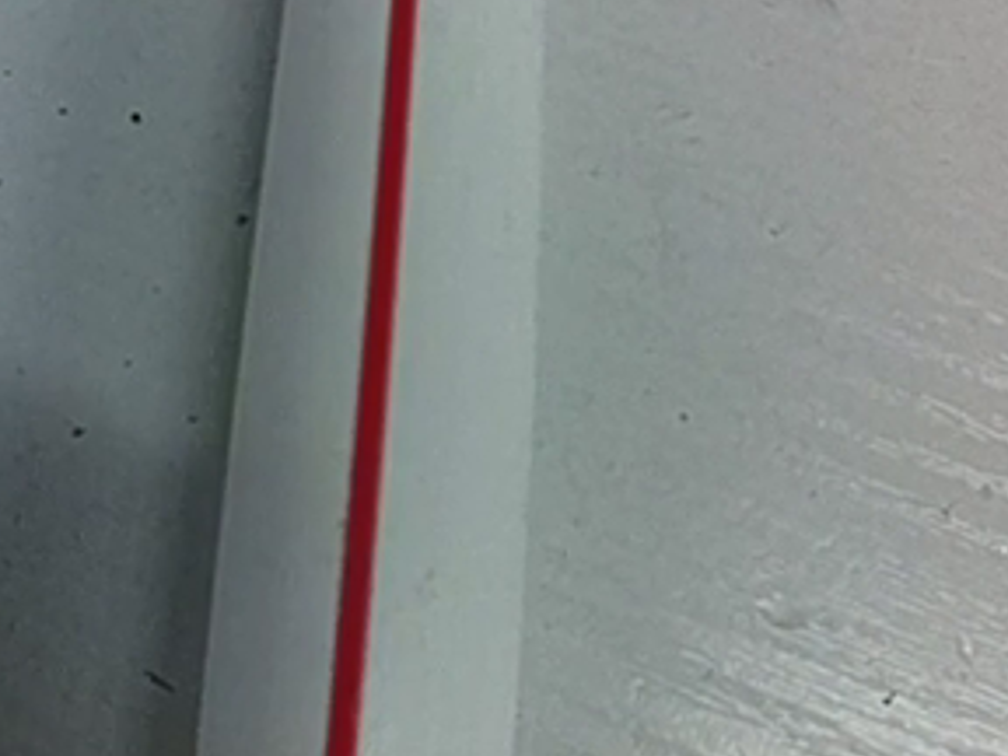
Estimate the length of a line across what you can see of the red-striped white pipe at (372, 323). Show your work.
Real size ~ 2.7 cm
Opposite edges: (249, 310), (534, 342)
Apparent size = sqrt((534 - 249)**2 + (342 - 310)**2) = 287 px
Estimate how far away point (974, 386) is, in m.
0.107
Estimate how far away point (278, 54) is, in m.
0.127
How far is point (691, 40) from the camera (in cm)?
12.3
